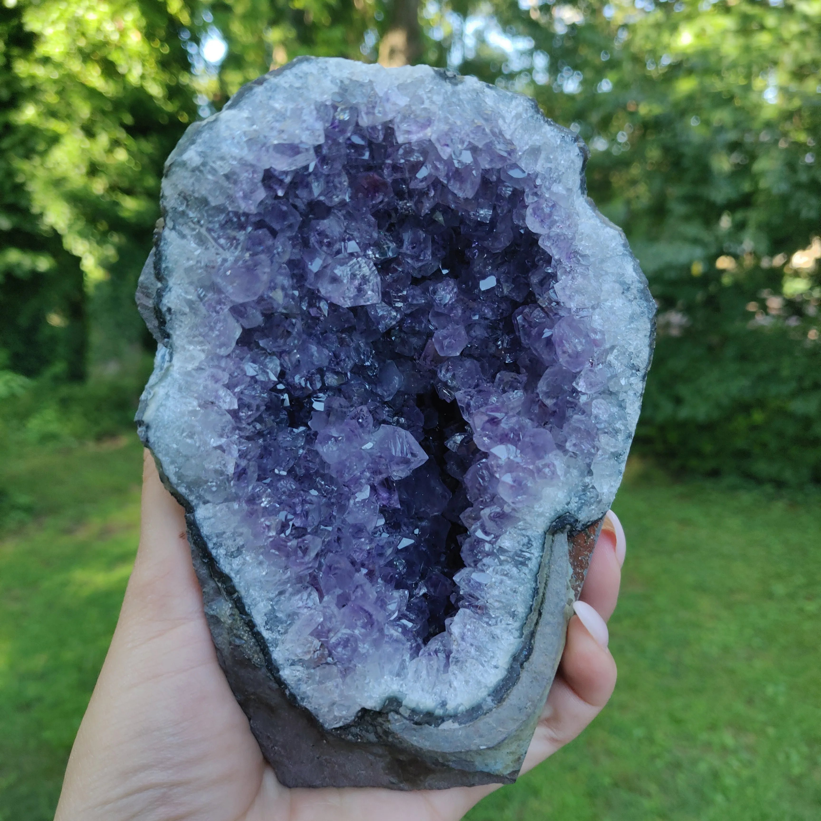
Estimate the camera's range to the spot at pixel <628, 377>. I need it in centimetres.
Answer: 21.2 centimetres
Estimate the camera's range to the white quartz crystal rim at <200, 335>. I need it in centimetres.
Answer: 20.1 centimetres
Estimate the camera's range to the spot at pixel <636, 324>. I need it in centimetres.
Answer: 21.2 centimetres
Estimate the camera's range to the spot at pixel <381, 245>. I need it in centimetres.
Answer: 22.6 centimetres
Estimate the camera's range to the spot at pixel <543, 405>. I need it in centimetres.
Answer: 22.0 centimetres
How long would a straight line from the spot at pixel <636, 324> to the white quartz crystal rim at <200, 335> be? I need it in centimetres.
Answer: 10.4 centimetres
